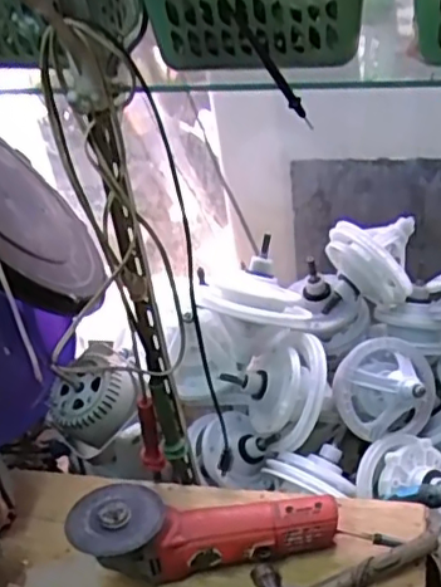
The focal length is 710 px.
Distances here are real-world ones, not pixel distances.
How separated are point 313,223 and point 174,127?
0.27m

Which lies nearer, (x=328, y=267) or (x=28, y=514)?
(x=28, y=514)

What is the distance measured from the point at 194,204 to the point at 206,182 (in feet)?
0.13

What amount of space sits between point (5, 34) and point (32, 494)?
0.52 m

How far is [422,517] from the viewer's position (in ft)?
2.56

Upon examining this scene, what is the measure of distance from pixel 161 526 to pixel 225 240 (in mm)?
537

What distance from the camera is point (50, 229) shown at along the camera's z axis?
91.8cm

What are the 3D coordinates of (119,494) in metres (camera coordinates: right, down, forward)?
(-0.109, 0.217, 0.753)

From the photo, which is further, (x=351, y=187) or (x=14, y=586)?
(x=351, y=187)

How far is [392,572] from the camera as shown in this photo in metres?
0.71

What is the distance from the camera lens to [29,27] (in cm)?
63.2

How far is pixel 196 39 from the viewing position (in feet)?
1.98

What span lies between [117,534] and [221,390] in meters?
0.37

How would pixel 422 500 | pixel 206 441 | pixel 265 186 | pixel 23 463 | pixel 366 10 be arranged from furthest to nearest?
pixel 265 186, pixel 23 463, pixel 206 441, pixel 422 500, pixel 366 10

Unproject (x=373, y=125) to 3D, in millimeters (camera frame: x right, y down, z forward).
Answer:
(230, -248, 1088)

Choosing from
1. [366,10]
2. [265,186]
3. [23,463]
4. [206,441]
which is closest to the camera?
[366,10]

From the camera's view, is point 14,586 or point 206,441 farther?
point 206,441

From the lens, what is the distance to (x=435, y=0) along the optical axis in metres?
0.56

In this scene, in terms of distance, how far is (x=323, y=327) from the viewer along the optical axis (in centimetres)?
102.2

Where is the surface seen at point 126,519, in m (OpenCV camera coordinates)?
(-0.099, 0.234, 0.720)

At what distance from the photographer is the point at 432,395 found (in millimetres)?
1021

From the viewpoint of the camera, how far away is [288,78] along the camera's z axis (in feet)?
1.94

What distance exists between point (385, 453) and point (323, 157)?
0.55 metres
